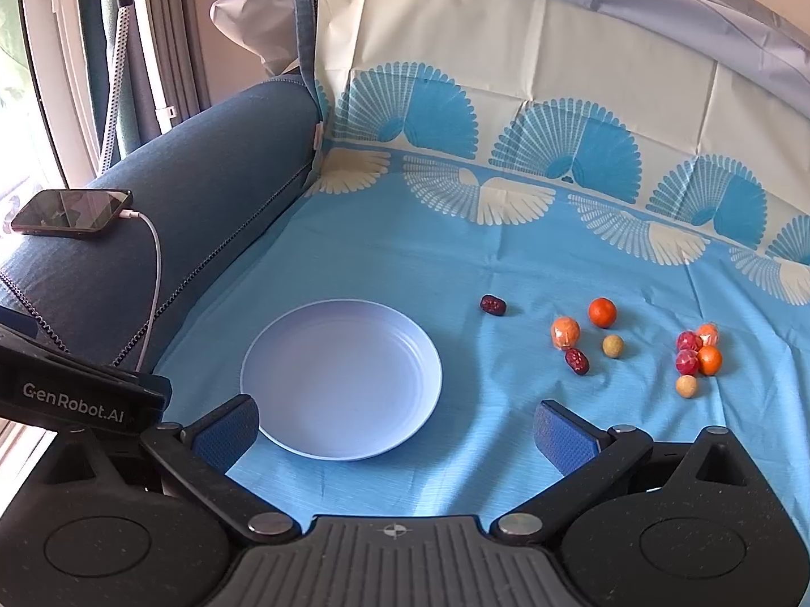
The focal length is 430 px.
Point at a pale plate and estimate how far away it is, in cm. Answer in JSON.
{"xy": [299, 369], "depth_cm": 42.2}
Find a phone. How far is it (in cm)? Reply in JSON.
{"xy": [73, 212], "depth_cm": 35.5}
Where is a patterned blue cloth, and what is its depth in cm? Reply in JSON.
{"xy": [429, 250], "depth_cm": 57.7}
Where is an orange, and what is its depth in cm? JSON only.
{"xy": [602, 312], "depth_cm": 46.8}
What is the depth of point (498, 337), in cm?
46.7
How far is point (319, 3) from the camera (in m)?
0.622
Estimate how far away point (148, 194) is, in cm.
41.4
